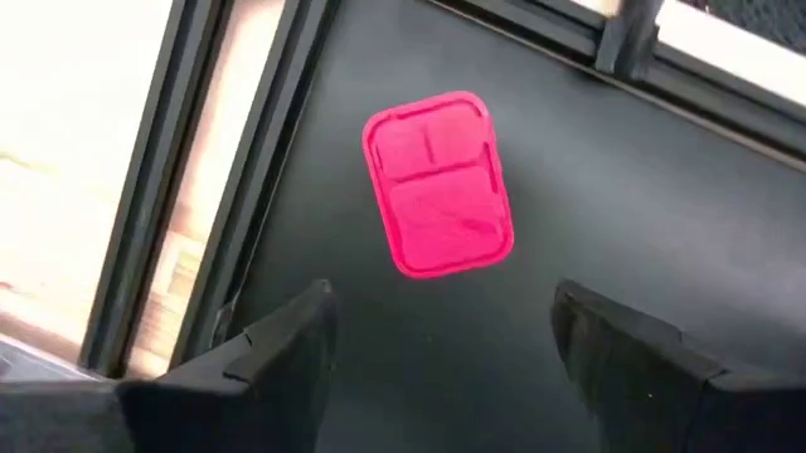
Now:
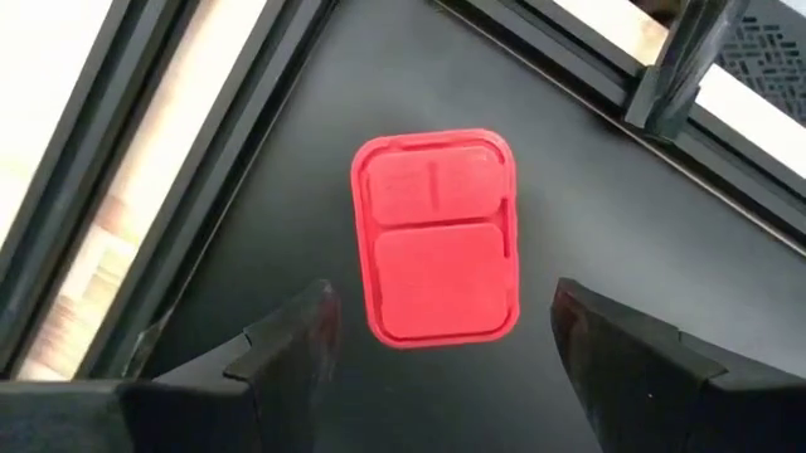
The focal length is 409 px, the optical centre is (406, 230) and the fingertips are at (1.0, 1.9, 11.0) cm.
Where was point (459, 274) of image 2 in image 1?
[459, 211]
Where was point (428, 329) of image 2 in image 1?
[440, 259]
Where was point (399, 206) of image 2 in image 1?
[403, 163]
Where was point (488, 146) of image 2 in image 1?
[467, 104]
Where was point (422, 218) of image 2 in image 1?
[422, 169]
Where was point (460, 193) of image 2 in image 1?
[449, 145]
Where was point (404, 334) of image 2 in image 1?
[422, 266]
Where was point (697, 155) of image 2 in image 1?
[670, 87]
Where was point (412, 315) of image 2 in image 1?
[426, 250]
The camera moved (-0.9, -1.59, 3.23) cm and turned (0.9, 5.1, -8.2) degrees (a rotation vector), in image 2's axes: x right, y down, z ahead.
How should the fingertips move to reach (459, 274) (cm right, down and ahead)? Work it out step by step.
Same point in image 1: (459, 211)
Lens distortion: small
Without the rotation = (459, 211) rotated by (-0.9, -5.1, 8.2) degrees = (424, 223)
Disparity in y = 223 - 274 = -51 px
Pixels from centre = 223 - 230 = -7 px
Depth = (focal length × move down - pixels from centre × move ahead) / disparity = (409 × (-1.59) - (-7) × 3.23) / (-51) = (-650.31 - (-22.61)) / (-51) = -627.7 / (-51) = 12.3 cm
Right of the camera = (x - centre x) × depth / focal length = (459 - 406) × 12.3 / 409 = 1.6 cm
Down from the camera = (y - centre y) × depth / focal length = (274 - 230) × 12.3 / 409 = 1.3 cm
From the fingertips = (right, down, depth) - fingertips = (1.6, 1.3, 12.3) - (1.0, 1.9, 11.0) = (0.6, -0.6, 1.3) cm
Is that point where the fingertips would close? maybe
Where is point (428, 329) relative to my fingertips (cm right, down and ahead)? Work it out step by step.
Same point in image 1: (440, 259)
Lens distortion: small
Without the rotation = (440, 259) rotated by (-0.9, -5.1, 8.2) degrees = (399, 267)
Disparity in y = 267 - 329 = -62 px
Pixels from centre = 267 - 230 = 37 px
Depth = (focal length × move down - pixels from centre × move ahead) / disparity = (409 × (-1.59) - 37 × 3.23) / (-62) = (-650.31 - 119.51) / (-62) = -769.82 / (-62) = 12.4 cm
Right of the camera = (x - centre x) × depth / focal length = (428 - 406) × 12.4 / 409 = 0.7 cm
Down from the camera = (y - centre y) × depth / focal length = (329 - 230) × 12.4 / 409 = 3.0 cm
From the fingertips = (right, down, depth) - fingertips = (0.7, 3.0, 12.4) - (1.0, 1.9, 11.0) = (-0.3, 1.1, 1.4) cm
Is that point where the fingertips would close? maybe
